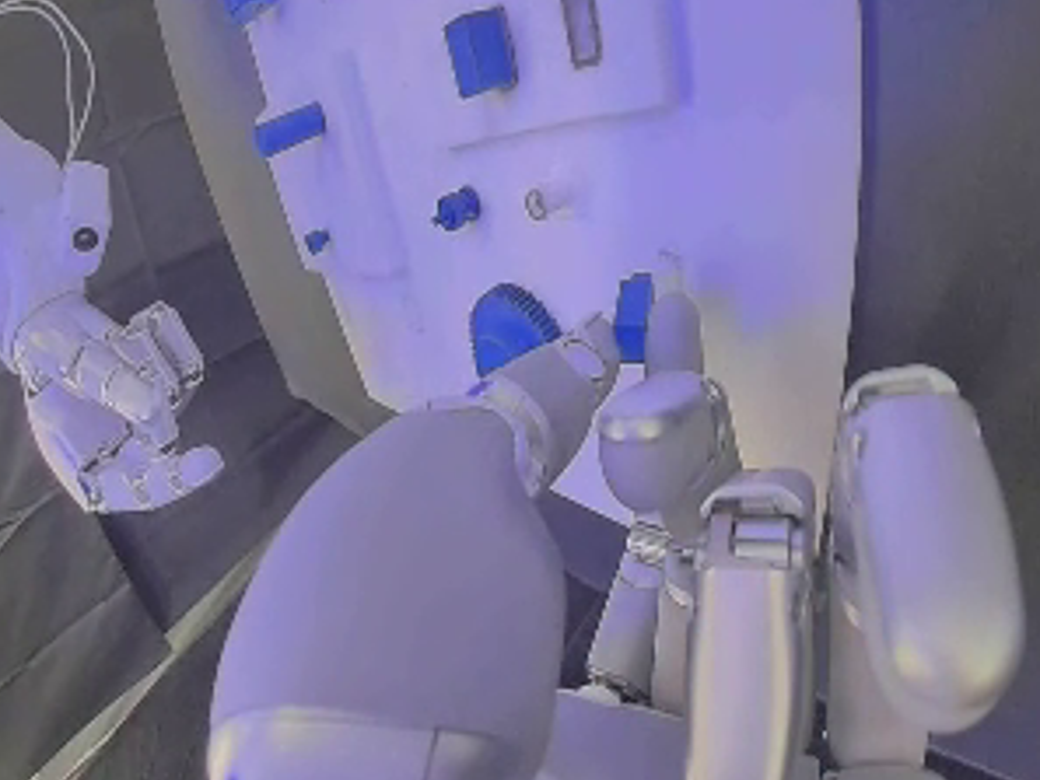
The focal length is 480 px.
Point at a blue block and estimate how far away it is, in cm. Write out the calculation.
Position in the image: (481, 47)
Endpoints: (472, 16), (490, 87)
Span in pixels = √((490 - 472)² + (87 - 16)²) = 73 px
Physical span ≈ 2.0 cm
Depth = focal length · physical span / span in pixels = 480 · 2.0 / 73 = 13.2 cm
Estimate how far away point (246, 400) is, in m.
1.130
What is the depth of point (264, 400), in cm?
118.3
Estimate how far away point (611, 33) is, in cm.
11.9
